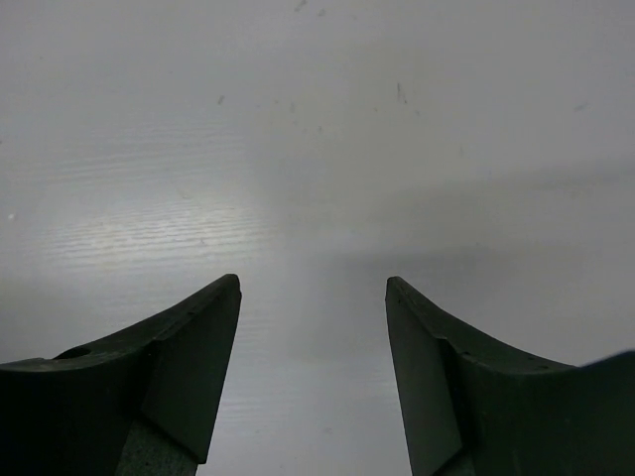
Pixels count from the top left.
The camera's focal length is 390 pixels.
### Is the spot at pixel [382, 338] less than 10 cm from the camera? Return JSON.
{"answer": false}

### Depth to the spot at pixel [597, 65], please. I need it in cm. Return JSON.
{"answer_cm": 26.1}

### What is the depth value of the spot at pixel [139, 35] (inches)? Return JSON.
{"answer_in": 9.9}

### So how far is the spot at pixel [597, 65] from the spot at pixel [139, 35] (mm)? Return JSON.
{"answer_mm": 306}

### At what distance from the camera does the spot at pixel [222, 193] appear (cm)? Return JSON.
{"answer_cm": 25.3}

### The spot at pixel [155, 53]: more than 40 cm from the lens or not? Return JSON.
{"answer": false}

